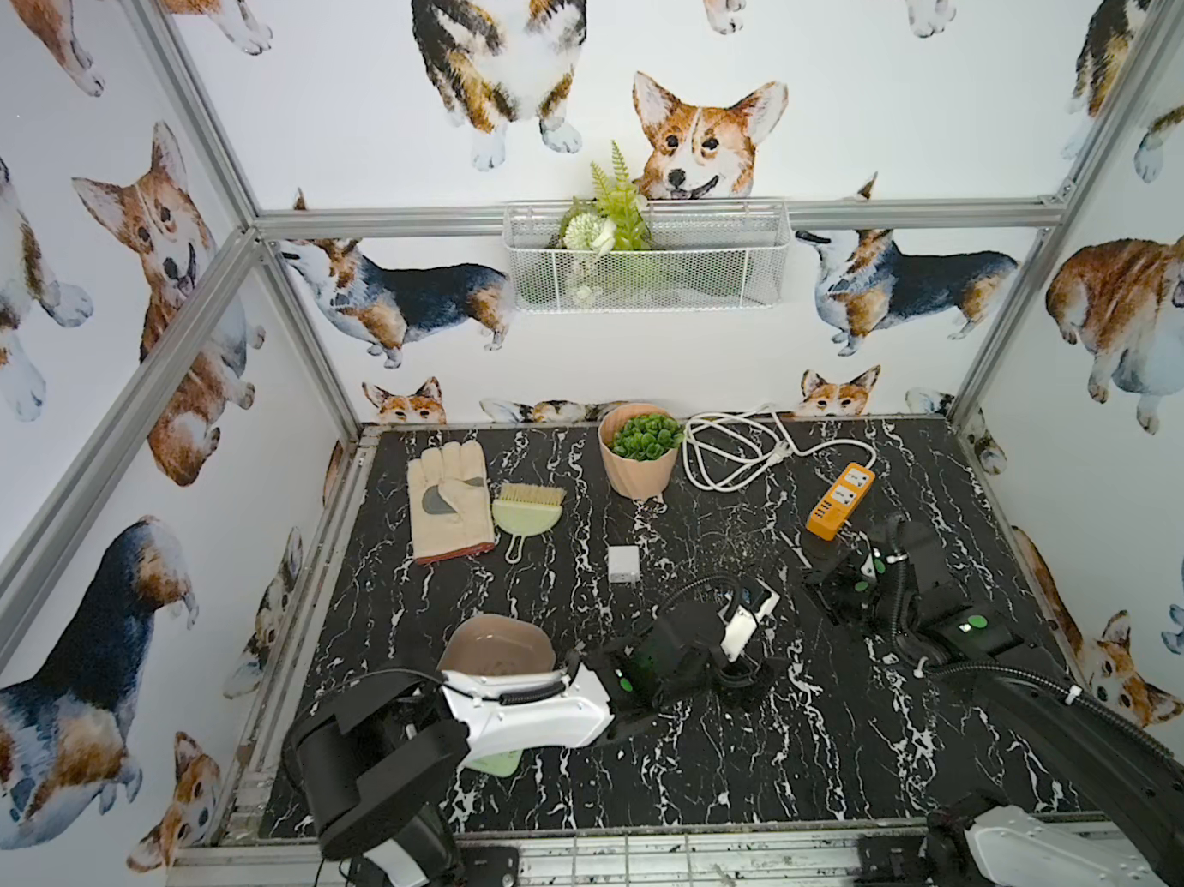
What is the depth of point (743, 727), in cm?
87.2
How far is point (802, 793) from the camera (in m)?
0.82
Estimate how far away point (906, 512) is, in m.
1.10
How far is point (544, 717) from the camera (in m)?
0.54
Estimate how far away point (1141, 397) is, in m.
0.86
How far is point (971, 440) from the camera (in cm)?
125.8
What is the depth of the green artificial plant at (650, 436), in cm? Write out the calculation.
True size ≈ 11.1 cm
Edge pixels: (616, 436), (683, 436)
Apparent size = 683 - 616 = 67 px
Focal length ≈ 640 px
Distance from the camera = focal length * true size / apparent size = 640 * 11.1 / 67 = 106.0 cm
